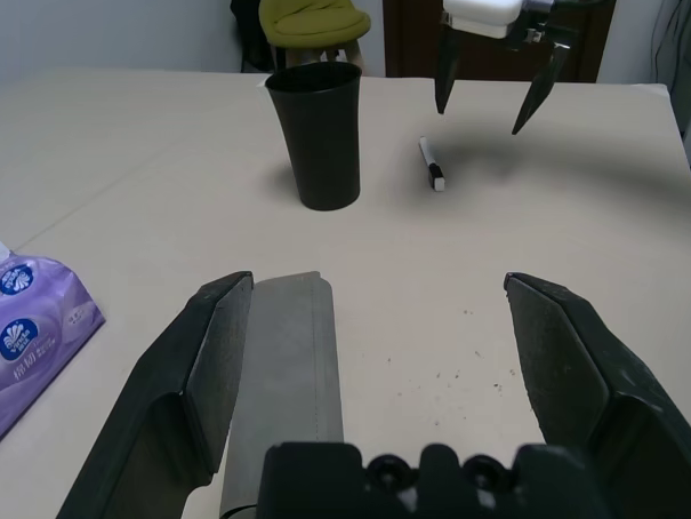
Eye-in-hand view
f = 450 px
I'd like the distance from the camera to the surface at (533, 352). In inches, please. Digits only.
4.1
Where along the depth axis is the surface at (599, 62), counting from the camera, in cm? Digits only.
188.5
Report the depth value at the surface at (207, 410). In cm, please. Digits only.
8.5
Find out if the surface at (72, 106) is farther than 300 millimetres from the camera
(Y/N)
Y.
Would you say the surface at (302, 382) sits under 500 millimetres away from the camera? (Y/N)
Y.
